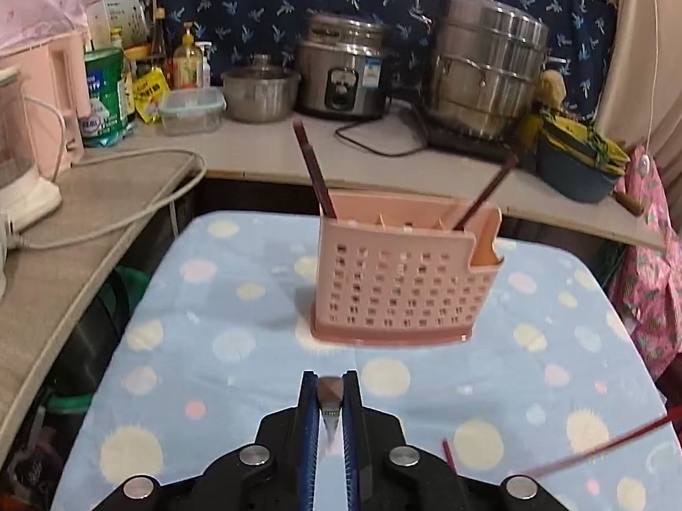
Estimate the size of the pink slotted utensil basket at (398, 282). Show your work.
Physical size ≈ 15.8 cm
Edge pixels: (402, 345), (414, 195)
Apparent size = √((414 − 402)² + (345 − 195)²) = 150 px
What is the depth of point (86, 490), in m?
0.239
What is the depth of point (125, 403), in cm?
31.2
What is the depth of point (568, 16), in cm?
76.9
